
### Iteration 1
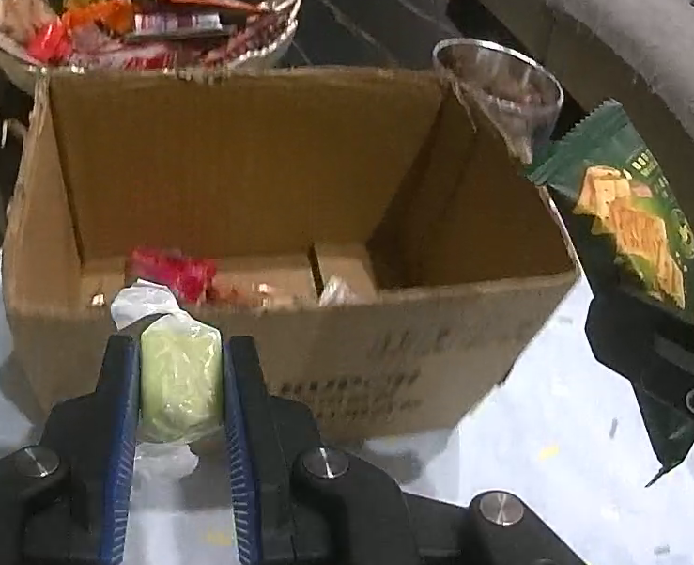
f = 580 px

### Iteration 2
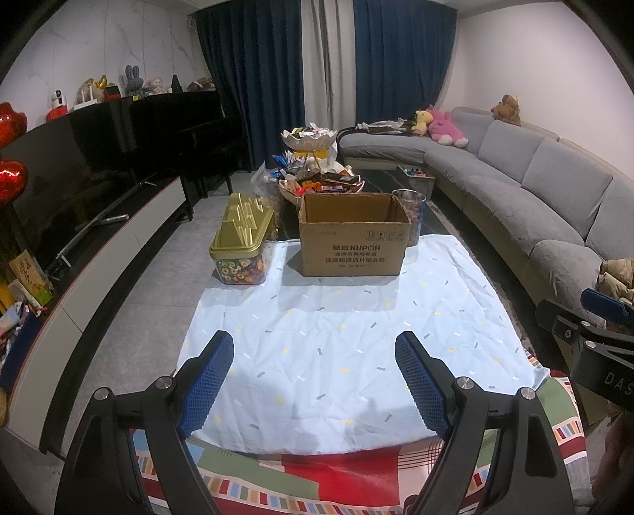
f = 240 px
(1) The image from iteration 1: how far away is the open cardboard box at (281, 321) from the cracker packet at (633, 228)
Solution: roughly 12.0 cm
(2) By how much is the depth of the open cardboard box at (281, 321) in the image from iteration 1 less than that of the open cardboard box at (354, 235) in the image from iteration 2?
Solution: 29.2 cm
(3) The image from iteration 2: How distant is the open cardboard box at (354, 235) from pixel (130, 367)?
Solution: roughly 106.6 cm
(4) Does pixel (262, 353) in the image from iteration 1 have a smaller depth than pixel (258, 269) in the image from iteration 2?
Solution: yes
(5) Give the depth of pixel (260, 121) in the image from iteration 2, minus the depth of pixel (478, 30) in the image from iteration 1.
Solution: 74.1 cm
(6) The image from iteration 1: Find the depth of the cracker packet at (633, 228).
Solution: roughly 12.7 cm
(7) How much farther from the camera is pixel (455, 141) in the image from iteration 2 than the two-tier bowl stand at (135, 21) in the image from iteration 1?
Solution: 149.4 cm
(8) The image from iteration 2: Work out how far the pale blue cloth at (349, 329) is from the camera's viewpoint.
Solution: roughly 45.9 cm
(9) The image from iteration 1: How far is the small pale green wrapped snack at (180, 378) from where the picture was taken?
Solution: roughly 11.3 cm
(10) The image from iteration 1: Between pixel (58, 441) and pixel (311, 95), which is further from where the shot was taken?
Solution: pixel (311, 95)
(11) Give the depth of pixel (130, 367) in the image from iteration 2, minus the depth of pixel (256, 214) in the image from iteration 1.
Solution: 42.8 cm
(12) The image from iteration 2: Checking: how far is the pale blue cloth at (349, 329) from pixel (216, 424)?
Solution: roughly 29.9 cm
